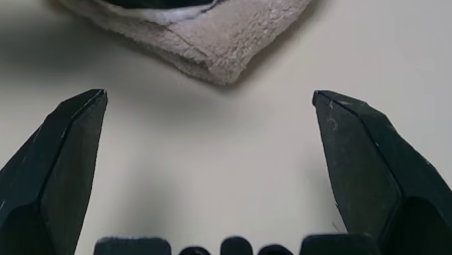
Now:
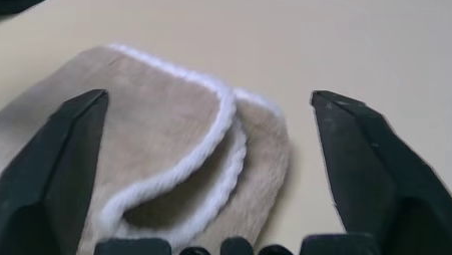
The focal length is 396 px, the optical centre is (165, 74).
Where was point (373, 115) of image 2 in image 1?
on the gripper
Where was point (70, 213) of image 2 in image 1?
on the gripper
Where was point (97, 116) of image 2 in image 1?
on the gripper
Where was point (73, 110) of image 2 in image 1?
on the gripper
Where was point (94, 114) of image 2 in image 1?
on the gripper
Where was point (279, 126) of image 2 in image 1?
out of view
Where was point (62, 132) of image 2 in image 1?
on the gripper
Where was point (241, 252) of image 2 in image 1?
on the gripper
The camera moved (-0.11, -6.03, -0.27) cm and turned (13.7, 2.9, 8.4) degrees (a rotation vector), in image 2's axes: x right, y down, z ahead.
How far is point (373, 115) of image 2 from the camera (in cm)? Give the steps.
In image 1: it moves with the camera, so can't triangulate
Depth by eye: about 9.8 cm
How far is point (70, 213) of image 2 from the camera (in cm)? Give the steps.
In image 1: it moves with the camera, so can't triangulate
Depth by eye: about 9.1 cm
